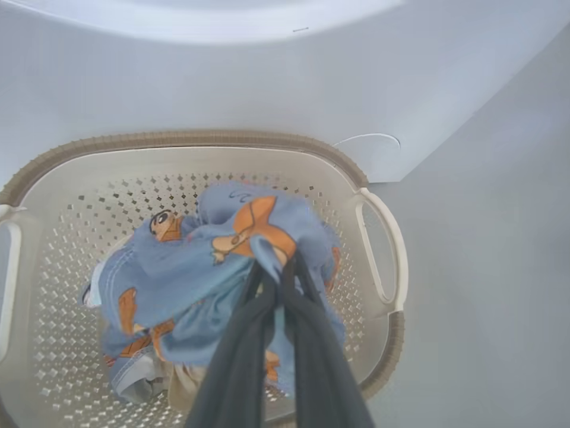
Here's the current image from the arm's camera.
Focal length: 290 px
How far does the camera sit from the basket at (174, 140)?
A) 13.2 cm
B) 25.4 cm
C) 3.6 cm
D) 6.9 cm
B
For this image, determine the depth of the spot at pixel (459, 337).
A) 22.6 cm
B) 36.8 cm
B
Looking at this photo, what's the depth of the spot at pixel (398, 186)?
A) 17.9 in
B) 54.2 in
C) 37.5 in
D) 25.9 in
A
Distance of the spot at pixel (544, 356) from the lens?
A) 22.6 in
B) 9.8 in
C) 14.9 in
C
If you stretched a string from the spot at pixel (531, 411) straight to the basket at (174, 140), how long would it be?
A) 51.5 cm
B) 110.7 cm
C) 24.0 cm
A
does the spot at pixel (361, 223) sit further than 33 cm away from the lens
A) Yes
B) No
B
